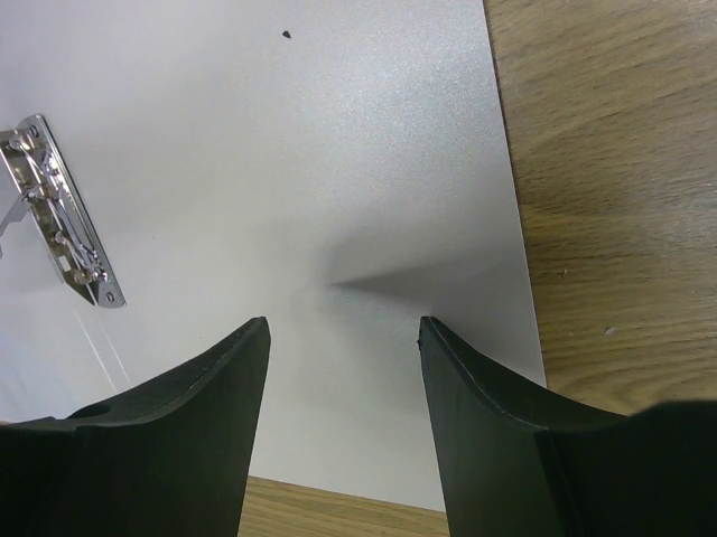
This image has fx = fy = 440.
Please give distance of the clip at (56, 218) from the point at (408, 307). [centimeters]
19cm.
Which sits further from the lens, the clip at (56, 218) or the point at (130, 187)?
The clip at (56, 218).
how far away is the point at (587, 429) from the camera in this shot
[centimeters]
4cm.
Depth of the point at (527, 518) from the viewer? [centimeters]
6cm.
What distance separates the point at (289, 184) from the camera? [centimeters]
15cm.
